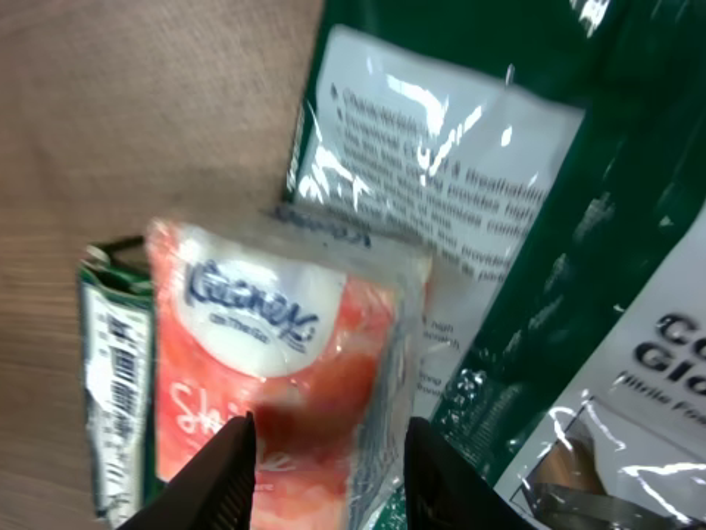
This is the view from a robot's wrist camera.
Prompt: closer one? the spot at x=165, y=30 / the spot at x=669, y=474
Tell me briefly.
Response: The spot at x=669, y=474 is the nearer one.

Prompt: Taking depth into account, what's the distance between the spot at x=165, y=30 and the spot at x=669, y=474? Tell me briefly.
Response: Just about 0.150 m.

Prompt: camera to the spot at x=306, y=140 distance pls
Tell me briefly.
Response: I'd estimate 0.109 m.

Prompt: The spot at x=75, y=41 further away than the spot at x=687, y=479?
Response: yes

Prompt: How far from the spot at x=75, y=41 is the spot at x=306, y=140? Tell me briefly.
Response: 0.079 m

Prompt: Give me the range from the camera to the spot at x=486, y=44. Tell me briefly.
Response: Its depth is about 0.082 m.

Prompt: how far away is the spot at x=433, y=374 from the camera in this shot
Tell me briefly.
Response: 0.112 m from the camera.

